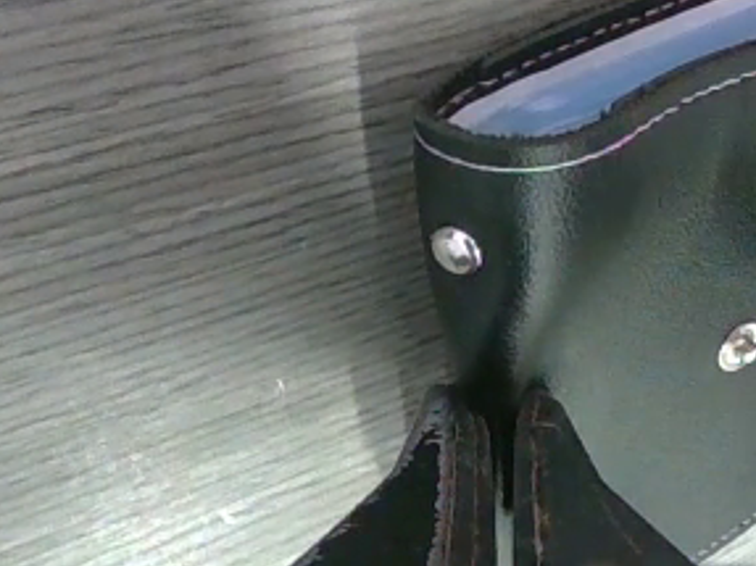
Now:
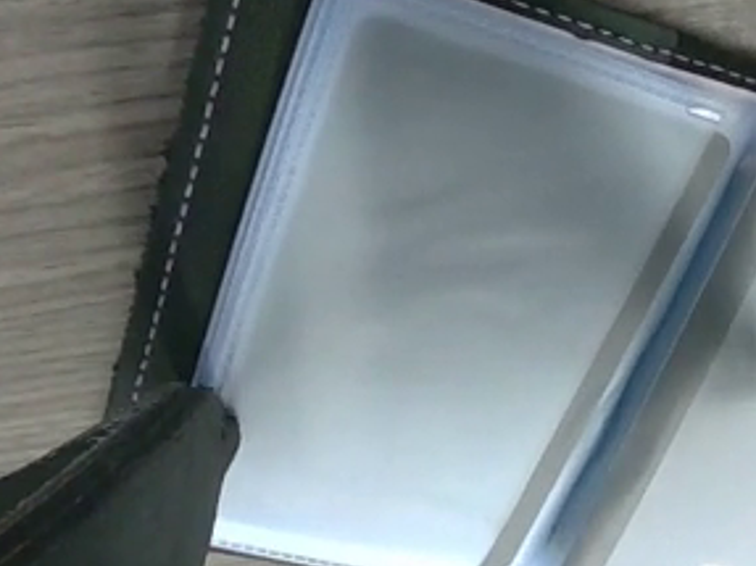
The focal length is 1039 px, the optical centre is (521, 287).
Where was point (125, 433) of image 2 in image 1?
on the gripper
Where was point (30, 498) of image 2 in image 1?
on the gripper
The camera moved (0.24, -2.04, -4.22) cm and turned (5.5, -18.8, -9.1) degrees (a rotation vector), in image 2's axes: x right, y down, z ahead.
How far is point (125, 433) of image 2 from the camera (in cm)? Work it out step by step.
In image 1: it moves with the camera, so can't triangulate
Estimated depth ≈ 12.2 cm
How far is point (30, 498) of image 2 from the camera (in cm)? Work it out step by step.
In image 1: it moves with the camera, so can't triangulate
Estimated depth ≈ 9.9 cm
